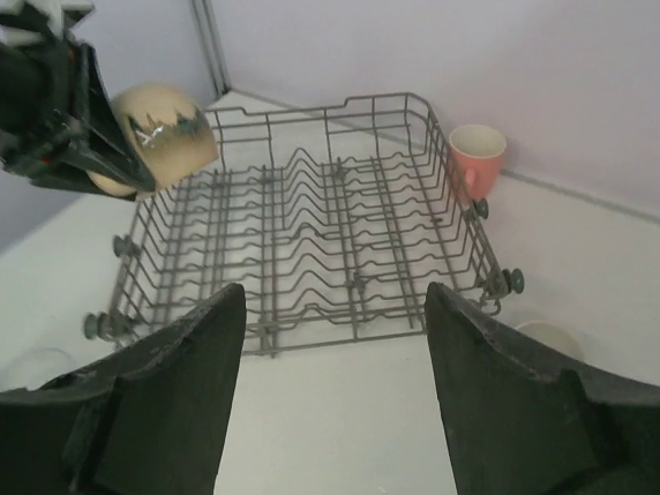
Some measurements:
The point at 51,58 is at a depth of 312 millimeters.
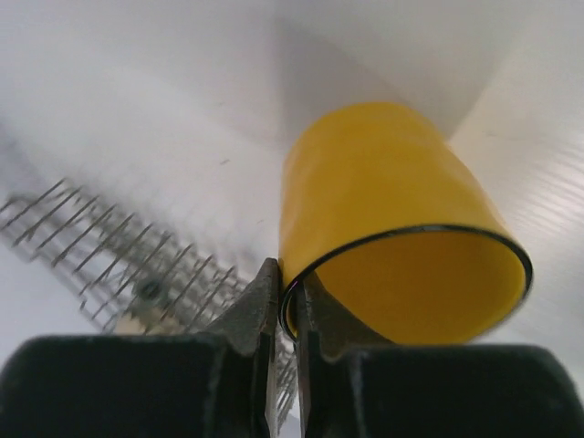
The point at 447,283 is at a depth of 155 millimeters.
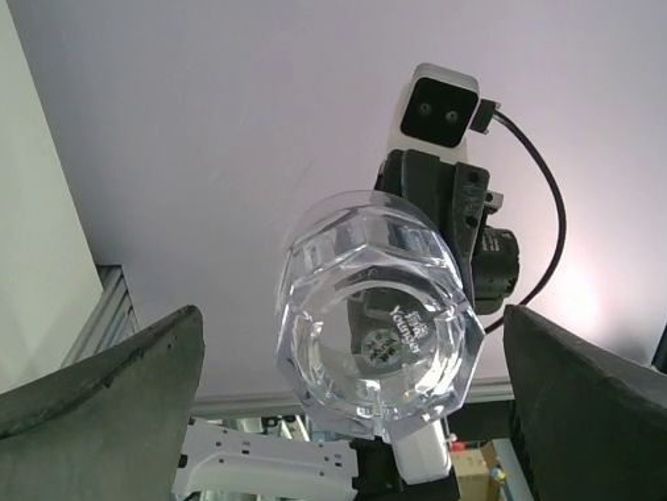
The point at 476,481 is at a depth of 3332 millimeters.
